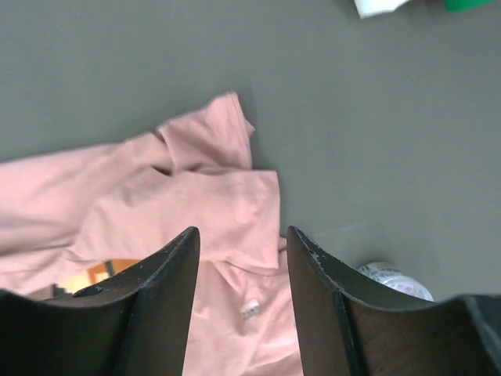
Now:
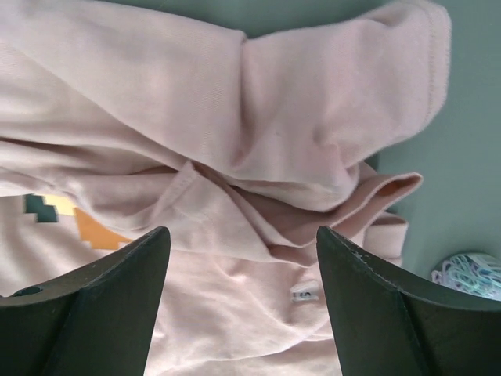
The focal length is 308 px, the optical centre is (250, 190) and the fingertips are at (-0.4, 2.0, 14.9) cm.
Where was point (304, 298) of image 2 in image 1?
[250, 313]
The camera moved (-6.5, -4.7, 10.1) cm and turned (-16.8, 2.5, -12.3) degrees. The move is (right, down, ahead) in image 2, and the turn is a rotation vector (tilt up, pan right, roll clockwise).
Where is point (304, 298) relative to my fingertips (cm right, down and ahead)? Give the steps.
Match in image 1: (250, 313)
Lens distortion: small
Corrected for the turn = (250, 313) rotated by (16.8, -2.5, 12.3) degrees = (222, 214)
Disparity in y = 214 - 298 = -84 px
Pixels from centre = 214 - 190 = 24 px
Depth = (focal length * move down - pixels from centre * move ahead) / disparity = (308 * (-4.7) - 24 * 10.1) / (-84) = (-1447.6 - 242.4) / (-84) = -1690 / (-84) = 20.1 cm
Right of the camera = (x - centre x) * depth / focal length = (304 - 250) * 20.1 / 308 = 3.5 cm
Down from the camera = (y - centre y) * depth / focal length = (298 - 190) * 20.1 / 308 = 7.0 cm
Offset = (right, down, depth) - fingertips = (3.5, 7.0, 20.1) - (-0.4, 2.0, 14.9) = (3.9, 5.0, 5.2) cm
Between the fingers? no
